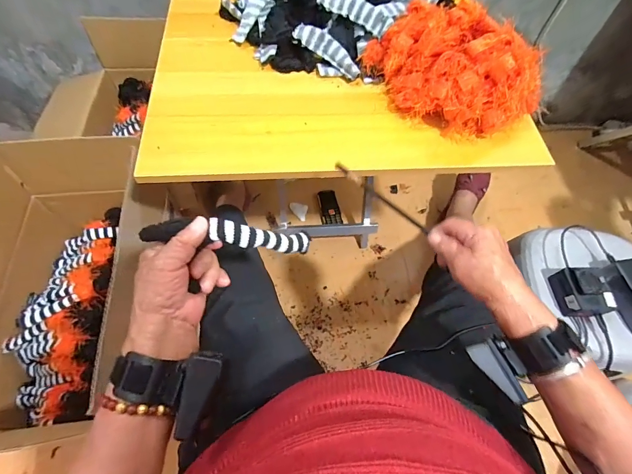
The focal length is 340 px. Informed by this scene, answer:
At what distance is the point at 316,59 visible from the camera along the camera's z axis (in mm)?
551

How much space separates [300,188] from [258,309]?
52.8 cm

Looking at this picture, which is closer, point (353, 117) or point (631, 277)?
point (353, 117)

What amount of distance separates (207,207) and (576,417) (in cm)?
78.3

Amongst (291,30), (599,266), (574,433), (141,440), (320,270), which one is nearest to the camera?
(141,440)

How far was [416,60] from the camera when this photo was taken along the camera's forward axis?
0.492m

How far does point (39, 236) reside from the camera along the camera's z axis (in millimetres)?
724

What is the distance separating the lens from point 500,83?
44.4 centimetres

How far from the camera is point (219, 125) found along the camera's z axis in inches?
19.41

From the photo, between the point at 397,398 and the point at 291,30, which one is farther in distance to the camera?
the point at 291,30

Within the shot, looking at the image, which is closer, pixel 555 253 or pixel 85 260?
pixel 555 253

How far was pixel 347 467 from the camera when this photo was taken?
22.9 cm

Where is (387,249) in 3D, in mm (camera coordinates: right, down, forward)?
(202, 34, 953)

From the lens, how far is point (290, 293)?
87.9cm

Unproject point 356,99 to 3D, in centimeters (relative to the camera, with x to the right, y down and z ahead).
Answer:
(6.5, -22.1, 54.3)

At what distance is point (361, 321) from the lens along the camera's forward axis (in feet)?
2.840

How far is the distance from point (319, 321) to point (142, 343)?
60.6cm

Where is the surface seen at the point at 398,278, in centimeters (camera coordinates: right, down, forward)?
(22.3, 11.3, 91.7)

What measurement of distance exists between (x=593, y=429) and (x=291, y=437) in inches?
9.97

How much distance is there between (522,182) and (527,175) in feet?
0.110

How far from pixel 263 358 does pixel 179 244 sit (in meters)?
0.253

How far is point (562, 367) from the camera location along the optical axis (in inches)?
11.90

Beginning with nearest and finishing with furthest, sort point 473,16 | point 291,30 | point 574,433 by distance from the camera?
point 574,433, point 473,16, point 291,30
